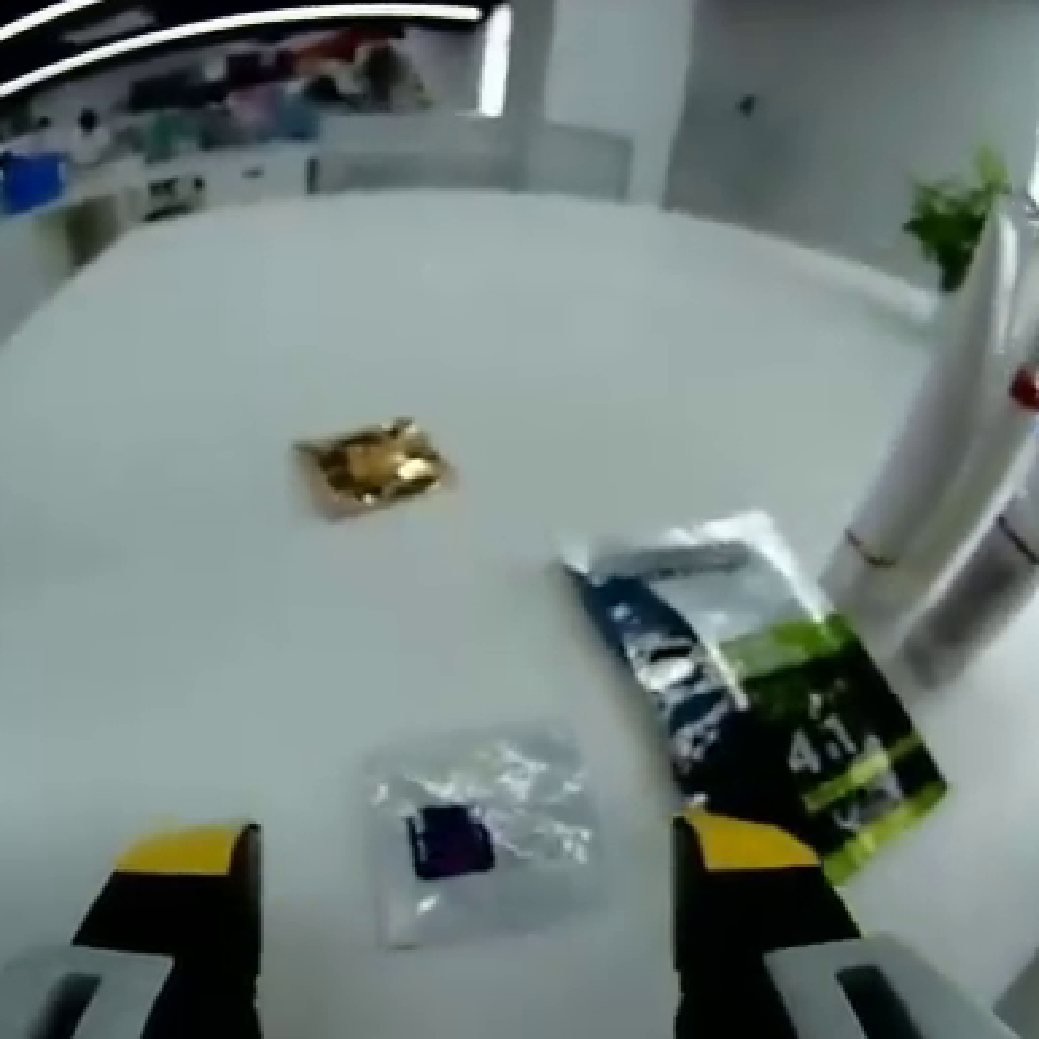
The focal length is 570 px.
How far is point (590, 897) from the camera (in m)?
0.138
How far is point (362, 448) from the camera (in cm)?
27.0
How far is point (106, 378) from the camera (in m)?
0.332
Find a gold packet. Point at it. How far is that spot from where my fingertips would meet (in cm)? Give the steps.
Where the fingertips would meet: at (435, 802), depth ≈ 12.4 cm
Gold packet: at (367, 469), depth ≈ 25.9 cm
Ahead = object depth - fingertip depth = 25.9 - 12.4 = 13.5 cm
Right of the fingertips ≈ -3.4 cm
Down from the fingertips ≈ -10.2 cm
Straight-line distance = √(ahead² + right² + down²) = √(13.5² + (-3.4)² + (-10.2)²) = 17.3 cm
